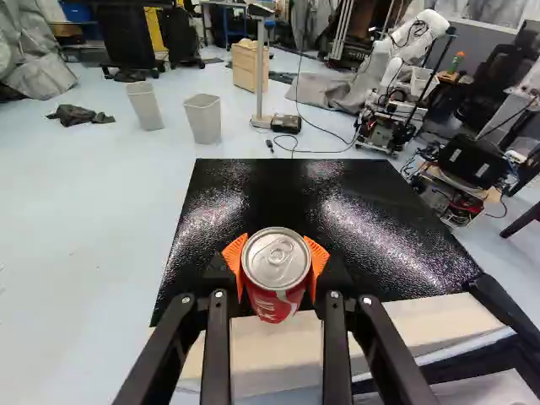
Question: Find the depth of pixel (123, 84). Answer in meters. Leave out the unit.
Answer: 3.0

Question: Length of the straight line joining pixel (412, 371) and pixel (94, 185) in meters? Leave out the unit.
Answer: 2.0

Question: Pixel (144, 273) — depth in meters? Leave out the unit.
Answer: 1.1

